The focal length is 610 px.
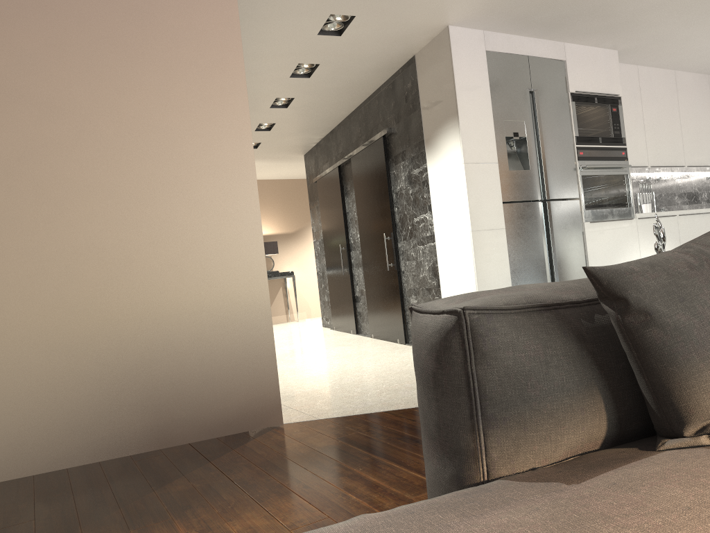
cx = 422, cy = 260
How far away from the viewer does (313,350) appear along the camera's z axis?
6176 millimetres

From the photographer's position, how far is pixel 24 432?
9.05ft

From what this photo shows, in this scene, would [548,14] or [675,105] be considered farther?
[675,105]

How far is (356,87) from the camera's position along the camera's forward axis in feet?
19.1

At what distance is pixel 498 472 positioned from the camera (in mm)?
1074

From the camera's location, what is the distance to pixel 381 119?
5.94 metres

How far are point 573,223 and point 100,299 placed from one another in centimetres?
361

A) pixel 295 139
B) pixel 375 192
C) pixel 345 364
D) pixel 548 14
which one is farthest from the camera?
pixel 295 139

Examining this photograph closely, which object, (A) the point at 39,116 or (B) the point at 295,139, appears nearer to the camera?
(A) the point at 39,116

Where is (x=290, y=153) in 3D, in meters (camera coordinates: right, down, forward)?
(-1.85, -1.51, 8.62)

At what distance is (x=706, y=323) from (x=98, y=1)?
314 cm

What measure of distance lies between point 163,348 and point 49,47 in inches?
59.9

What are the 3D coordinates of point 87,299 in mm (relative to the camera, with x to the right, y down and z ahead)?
(-1582, 184, 2885)

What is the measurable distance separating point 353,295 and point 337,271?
1.94 ft

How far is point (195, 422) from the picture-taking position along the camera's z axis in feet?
10.00

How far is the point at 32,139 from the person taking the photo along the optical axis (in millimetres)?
2826

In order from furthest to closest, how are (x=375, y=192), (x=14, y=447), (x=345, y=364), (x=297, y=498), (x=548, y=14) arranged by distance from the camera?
(x=375, y=192)
(x=345, y=364)
(x=548, y=14)
(x=14, y=447)
(x=297, y=498)

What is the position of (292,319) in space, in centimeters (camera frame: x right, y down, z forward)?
(-228, 104, 1069)

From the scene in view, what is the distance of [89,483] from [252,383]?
0.85 metres

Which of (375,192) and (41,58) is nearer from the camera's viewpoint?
(41,58)

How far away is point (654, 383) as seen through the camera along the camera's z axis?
40.1 inches

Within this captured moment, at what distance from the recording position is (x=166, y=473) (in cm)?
257

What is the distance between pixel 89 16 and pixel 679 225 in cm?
512
